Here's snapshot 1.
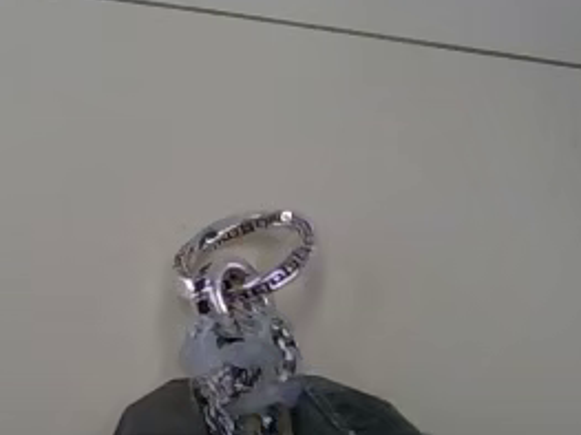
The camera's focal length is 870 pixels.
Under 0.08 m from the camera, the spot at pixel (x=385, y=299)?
no
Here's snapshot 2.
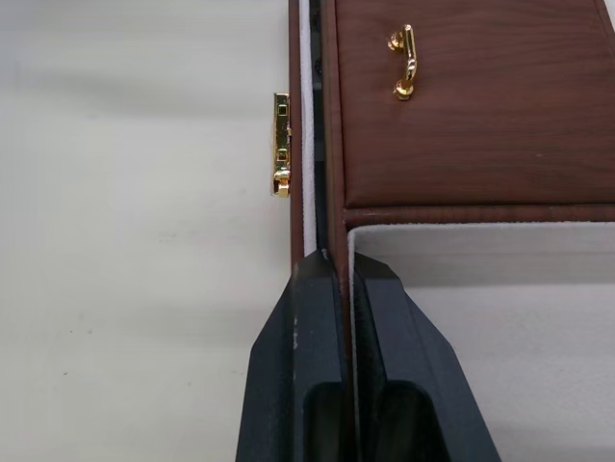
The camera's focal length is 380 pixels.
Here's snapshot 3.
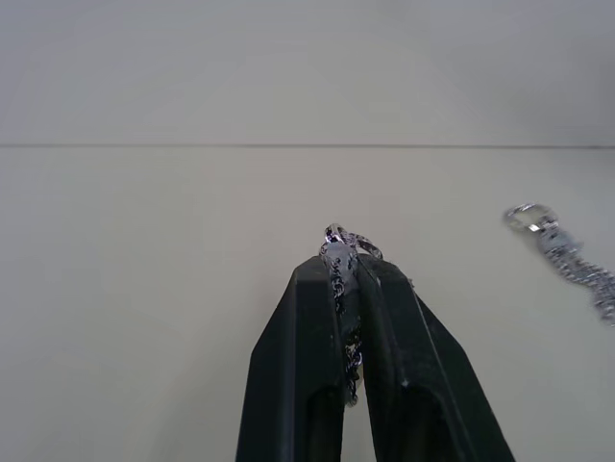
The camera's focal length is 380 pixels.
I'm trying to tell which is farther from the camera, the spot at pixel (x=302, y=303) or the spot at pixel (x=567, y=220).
spot at pixel (x=567, y=220)
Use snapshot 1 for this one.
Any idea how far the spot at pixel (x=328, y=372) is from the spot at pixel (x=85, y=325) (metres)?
0.031
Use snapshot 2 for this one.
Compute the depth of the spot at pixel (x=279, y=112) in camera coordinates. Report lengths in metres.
0.122
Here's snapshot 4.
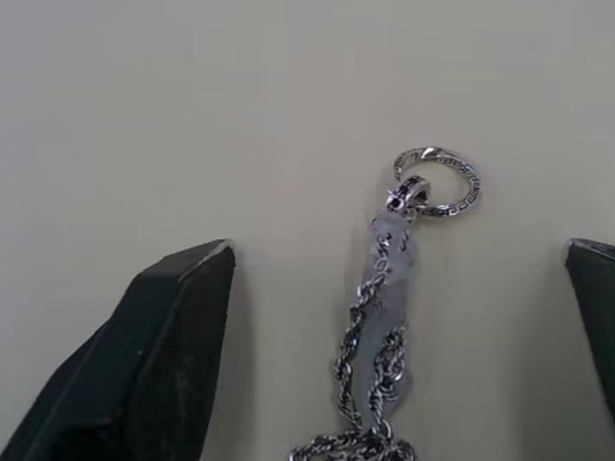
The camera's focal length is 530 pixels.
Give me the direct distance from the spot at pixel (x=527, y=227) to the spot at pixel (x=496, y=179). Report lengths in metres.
0.013
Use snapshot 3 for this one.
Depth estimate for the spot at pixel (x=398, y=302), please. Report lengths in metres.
0.070
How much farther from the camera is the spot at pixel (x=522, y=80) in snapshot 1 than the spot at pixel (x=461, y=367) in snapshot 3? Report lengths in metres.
0.094
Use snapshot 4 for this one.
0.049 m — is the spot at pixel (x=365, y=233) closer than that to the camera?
no
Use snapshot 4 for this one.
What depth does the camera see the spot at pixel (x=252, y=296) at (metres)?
0.106
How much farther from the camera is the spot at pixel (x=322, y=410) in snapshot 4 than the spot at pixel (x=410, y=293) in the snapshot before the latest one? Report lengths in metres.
0.021
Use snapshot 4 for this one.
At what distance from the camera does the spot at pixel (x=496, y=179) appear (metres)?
0.114
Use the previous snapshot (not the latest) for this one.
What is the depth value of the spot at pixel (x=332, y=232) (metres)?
0.105
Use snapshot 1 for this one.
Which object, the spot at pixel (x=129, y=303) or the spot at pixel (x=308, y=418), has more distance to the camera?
spot at pixel (x=129, y=303)
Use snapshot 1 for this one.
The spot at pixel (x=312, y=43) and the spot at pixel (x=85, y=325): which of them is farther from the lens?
spot at pixel (x=312, y=43)
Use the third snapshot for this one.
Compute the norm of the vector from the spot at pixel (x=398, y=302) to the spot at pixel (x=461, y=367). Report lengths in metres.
0.015
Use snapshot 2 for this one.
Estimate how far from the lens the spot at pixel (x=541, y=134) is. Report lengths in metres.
0.090
